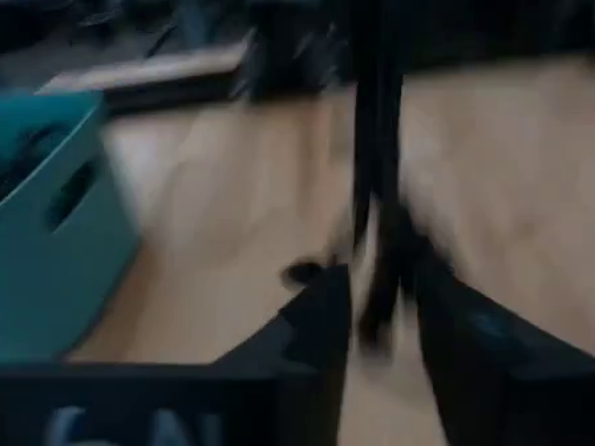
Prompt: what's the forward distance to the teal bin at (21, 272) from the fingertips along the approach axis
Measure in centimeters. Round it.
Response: 11

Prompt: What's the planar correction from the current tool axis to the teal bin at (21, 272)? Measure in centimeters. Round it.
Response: left: 19 / down: 5

